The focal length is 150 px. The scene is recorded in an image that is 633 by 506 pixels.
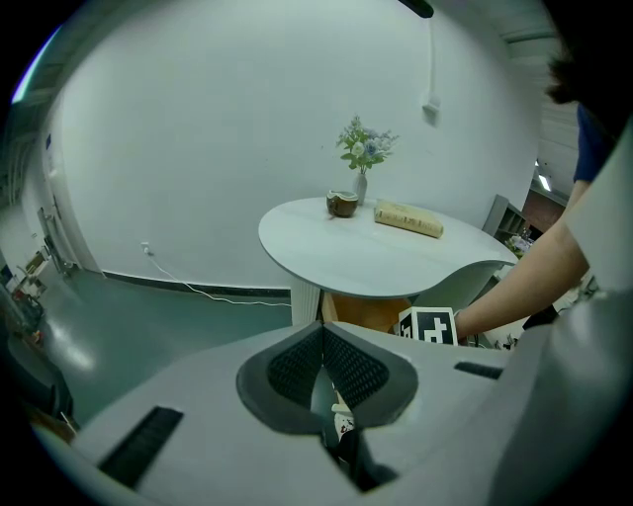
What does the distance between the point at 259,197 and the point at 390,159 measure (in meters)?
0.68

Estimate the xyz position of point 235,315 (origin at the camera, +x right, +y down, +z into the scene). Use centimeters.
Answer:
(-59.3, 45.7, 93.3)

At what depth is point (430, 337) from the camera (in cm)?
15.0

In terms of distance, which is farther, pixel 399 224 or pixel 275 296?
pixel 275 296

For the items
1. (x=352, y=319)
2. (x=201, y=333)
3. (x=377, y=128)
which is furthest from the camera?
(x=201, y=333)

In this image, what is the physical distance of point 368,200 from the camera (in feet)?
2.35

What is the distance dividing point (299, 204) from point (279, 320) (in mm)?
804

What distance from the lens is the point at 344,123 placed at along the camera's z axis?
53.4cm

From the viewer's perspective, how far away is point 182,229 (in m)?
0.72

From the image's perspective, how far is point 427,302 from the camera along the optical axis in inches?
32.16

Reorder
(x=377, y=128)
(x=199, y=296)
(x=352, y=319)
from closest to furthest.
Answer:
1. (x=352, y=319)
2. (x=377, y=128)
3. (x=199, y=296)

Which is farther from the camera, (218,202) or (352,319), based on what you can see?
(218,202)

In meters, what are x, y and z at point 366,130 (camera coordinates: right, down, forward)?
(0.157, -0.405, 0.406)

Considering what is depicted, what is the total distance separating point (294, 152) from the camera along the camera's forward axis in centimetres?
59.1

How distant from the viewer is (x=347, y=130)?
41.9cm

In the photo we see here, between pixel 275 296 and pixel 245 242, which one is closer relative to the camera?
pixel 245 242

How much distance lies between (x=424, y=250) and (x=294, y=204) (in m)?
0.46

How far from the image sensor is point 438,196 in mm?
756

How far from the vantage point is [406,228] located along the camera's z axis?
0.43 meters

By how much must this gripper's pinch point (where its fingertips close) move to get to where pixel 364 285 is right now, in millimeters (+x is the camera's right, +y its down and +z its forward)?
(62, -1, 114)

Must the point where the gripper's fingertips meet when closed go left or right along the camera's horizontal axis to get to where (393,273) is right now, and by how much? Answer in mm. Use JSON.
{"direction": "right", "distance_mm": 126}

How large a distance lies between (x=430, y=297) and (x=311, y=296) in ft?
2.77

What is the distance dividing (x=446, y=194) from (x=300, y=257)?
1.05 metres

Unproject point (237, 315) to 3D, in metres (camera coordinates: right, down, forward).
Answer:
(-0.578, 0.455, 0.935)

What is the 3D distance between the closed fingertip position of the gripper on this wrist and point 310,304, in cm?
32.9

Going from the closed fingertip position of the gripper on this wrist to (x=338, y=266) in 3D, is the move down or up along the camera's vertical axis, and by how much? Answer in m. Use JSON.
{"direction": "up", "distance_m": 0.028}

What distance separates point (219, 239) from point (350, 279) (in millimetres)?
858
